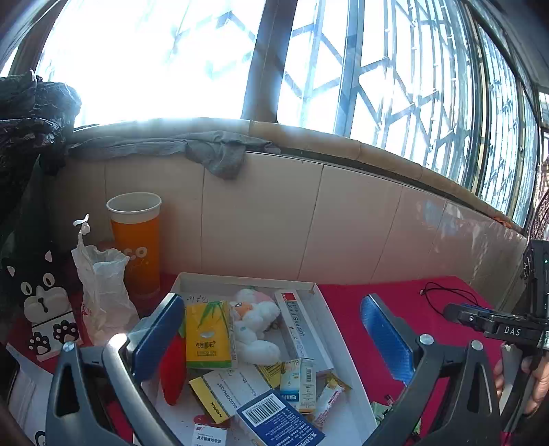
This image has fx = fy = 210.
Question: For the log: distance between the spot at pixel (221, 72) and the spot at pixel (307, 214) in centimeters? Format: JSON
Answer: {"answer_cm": 40.6}

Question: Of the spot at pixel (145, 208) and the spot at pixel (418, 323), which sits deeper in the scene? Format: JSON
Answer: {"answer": "spot at pixel (418, 323)"}

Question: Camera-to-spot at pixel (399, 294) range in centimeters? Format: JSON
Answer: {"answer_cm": 44.5}

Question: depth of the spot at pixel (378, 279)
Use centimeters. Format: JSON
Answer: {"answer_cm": 48.3}

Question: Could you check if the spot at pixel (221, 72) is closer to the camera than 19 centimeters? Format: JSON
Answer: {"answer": false}

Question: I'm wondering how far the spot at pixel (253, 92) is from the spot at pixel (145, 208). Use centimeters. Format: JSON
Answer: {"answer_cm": 32.6}

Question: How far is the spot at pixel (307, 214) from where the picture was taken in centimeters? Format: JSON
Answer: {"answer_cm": 38.1}

